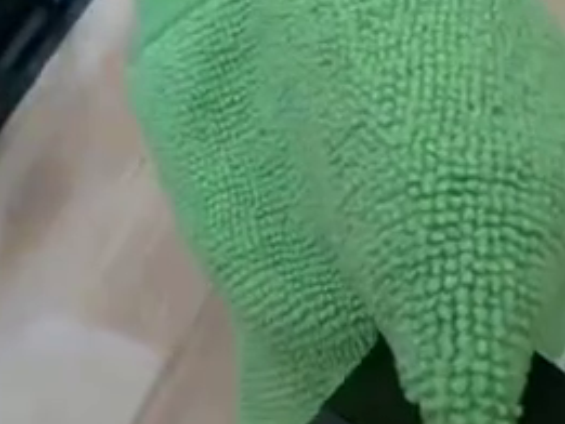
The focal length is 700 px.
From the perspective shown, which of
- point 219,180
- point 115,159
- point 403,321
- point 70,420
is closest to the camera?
point 403,321

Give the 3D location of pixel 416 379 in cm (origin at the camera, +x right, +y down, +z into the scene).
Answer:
(1.6, 1.9, 8.0)

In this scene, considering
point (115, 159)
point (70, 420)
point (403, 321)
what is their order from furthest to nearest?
point (115, 159)
point (70, 420)
point (403, 321)

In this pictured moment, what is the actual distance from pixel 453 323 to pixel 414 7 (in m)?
0.048

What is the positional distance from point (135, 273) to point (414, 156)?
0.136 meters

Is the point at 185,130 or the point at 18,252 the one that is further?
the point at 18,252

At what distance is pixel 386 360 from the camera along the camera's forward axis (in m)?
0.088

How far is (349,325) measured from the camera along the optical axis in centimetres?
10.3

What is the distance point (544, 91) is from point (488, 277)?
0.036m

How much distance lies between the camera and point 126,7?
0.264 m

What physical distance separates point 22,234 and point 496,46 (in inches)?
6.53

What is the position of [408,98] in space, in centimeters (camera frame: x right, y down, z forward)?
(1.7, -1.5, 9.5)

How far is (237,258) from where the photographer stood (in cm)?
11.6

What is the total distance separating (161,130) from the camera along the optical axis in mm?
130

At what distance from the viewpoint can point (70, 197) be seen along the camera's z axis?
0.228m

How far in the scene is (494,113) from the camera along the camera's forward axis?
94mm

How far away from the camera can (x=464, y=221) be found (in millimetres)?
86

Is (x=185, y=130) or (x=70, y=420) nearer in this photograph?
(x=185, y=130)

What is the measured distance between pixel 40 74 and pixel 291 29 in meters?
0.167

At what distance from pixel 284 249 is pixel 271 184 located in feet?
0.036

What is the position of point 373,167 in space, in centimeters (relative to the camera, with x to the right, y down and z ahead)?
(1.2, -0.6, 9.3)

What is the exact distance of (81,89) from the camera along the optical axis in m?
0.249

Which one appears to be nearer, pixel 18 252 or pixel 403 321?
pixel 403 321
